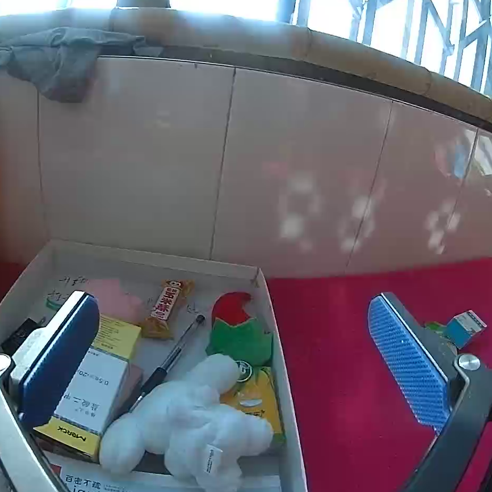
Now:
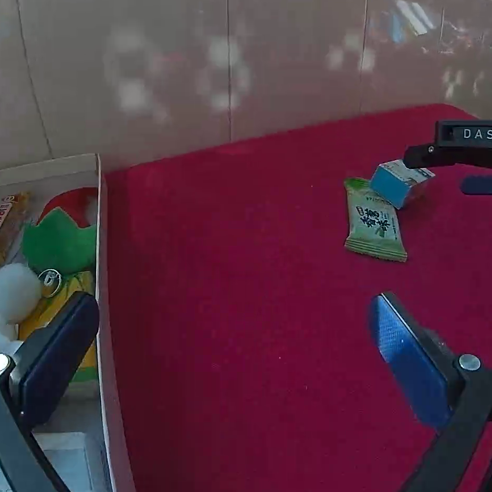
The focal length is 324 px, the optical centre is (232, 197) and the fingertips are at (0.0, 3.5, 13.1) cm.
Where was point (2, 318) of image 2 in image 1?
[218, 397]
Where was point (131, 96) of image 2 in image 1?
[290, 227]
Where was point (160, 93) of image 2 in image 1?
[311, 229]
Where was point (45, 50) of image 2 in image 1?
[239, 171]
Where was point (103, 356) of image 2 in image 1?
[292, 427]
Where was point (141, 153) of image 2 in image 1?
[278, 270]
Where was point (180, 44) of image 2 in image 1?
[336, 193]
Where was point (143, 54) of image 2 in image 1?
[309, 196]
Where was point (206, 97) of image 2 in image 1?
[340, 239]
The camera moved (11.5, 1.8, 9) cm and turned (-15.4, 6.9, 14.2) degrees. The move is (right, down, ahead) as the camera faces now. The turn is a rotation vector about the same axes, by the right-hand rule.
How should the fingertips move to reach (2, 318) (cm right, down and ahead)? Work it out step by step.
Match in image 1: (218, 397)
Lens distortion: too large to triangulate
Depth by eye ≈ 13.6 cm
Right of the camera ≈ -12.7 cm
Down from the camera ≈ 6.7 cm
Offset = (right, down, depth) − fingertips = (-12.7, 6.7, 13.6) − (0.0, 3.5, 13.1) = (-12.7, 3.2, 0.5) cm
Would the fingertips close on that exact spot? no
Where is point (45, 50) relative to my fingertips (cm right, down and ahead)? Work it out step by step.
Match in image 1: (239, 171)
Lens distortion: too large to triangulate
Depth by eye ≈ 23.4 cm
Right of the camera ≈ -16.8 cm
Down from the camera ≈ -13.2 cm
Offset = (right, down, depth) − fingertips = (-16.8, -13.2, 23.4) − (0.0, 3.5, 13.1) = (-16.8, -16.7, 10.3) cm
Would the fingertips close on that exact spot? no
